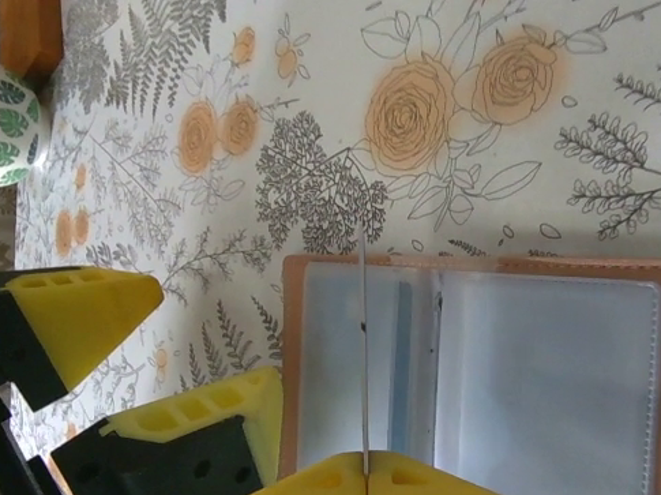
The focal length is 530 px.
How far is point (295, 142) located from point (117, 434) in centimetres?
14.0

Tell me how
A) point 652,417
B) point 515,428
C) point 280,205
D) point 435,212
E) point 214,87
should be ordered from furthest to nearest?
point 214,87
point 280,205
point 435,212
point 515,428
point 652,417

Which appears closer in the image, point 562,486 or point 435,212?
point 562,486

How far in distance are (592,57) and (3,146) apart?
17.44 inches

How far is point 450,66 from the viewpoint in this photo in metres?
0.18

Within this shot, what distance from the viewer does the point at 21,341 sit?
0.23 metres

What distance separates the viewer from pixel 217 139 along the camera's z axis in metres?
0.28

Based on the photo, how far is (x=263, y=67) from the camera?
0.26 m

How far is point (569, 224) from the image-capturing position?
0.15m

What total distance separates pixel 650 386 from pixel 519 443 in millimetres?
42

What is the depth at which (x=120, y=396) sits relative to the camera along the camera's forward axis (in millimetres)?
359

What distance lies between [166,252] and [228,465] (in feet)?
0.61

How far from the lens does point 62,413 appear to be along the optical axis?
442 millimetres

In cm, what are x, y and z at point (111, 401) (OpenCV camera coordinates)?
(-15.2, 10.7, 37.0)

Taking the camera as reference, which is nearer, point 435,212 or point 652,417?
point 652,417

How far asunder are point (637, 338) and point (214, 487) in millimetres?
125

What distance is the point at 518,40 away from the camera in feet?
0.53

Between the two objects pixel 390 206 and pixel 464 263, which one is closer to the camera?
pixel 464 263

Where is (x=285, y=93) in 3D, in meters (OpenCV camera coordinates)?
(-0.020, -0.069, 0.244)

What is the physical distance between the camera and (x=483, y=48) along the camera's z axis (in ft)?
0.56

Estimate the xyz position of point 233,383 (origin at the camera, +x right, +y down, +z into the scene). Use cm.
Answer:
(-3.2, 4.6, 17.8)

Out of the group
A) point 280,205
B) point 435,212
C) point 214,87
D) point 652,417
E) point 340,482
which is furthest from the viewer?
point 214,87

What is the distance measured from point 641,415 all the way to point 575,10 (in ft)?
0.37
